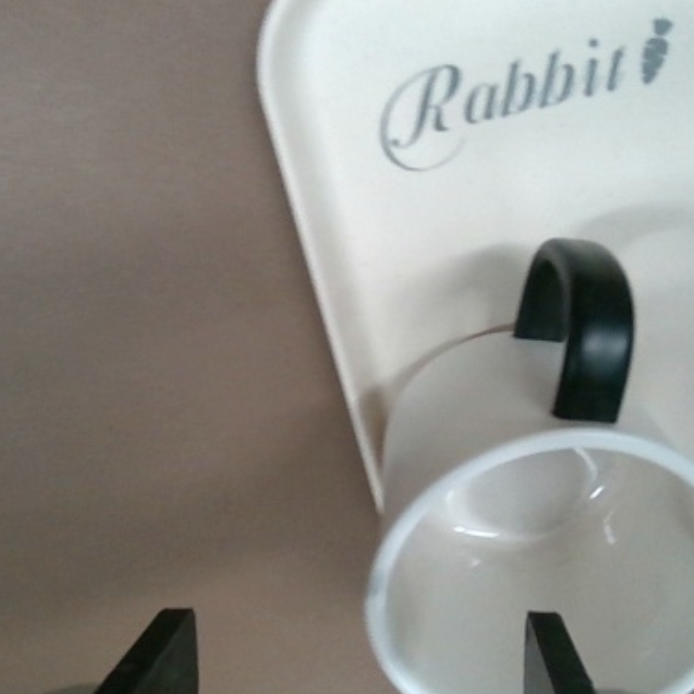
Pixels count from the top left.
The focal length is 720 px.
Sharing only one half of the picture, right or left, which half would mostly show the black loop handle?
right
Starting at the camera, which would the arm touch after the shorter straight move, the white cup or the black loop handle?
the black loop handle
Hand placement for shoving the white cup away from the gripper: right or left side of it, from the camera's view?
left
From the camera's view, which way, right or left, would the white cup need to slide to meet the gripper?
left
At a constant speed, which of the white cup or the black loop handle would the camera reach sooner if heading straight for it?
the black loop handle
